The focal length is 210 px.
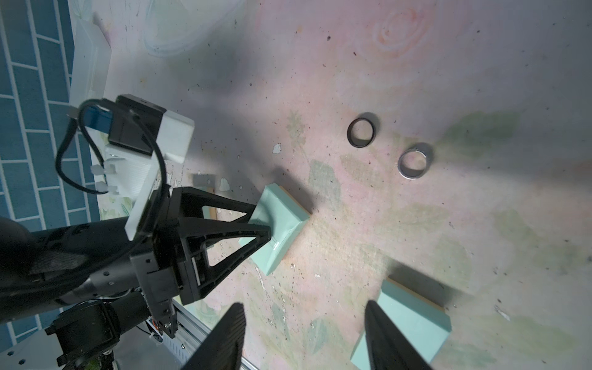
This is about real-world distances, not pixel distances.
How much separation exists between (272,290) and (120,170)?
20.1cm

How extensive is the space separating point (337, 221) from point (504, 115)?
0.463 feet

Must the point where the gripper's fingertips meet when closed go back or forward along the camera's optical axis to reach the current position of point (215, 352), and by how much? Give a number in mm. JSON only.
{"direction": "back", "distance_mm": 29}

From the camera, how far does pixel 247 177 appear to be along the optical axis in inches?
10.27

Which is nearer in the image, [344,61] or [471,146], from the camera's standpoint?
[471,146]

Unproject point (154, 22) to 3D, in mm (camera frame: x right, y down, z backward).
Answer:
(-213, -234, -308)

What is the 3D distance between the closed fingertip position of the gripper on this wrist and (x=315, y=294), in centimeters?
15.2

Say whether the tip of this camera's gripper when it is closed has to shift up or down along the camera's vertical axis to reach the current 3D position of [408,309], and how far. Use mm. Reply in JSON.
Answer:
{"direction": "down", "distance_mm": 33}

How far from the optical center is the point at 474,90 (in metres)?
0.143

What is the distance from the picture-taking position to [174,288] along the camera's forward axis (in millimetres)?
158

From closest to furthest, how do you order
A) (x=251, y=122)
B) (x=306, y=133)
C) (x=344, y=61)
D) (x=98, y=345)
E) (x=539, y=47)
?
(x=539, y=47) → (x=344, y=61) → (x=306, y=133) → (x=251, y=122) → (x=98, y=345)

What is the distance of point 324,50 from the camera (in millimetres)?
190

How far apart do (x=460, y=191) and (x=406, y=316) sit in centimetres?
9.7

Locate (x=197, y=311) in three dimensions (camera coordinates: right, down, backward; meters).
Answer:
(-0.180, 0.200, -0.370)

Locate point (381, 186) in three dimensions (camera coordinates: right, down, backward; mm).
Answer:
(72, -4, -182)

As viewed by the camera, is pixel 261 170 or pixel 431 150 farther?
pixel 261 170

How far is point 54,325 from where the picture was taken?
317 millimetres

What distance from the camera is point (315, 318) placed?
240 mm

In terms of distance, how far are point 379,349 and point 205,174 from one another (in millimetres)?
289

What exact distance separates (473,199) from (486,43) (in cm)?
9.8

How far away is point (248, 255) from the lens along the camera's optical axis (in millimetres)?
201

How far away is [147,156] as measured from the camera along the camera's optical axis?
0.506ft

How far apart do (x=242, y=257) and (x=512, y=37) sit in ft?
0.821

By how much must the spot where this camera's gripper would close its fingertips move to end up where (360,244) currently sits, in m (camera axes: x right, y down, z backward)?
(0.059, -0.004, -0.104)

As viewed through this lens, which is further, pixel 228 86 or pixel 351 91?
pixel 228 86

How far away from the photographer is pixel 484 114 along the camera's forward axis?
0.142 m

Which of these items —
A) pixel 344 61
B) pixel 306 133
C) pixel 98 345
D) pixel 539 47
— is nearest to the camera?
pixel 539 47
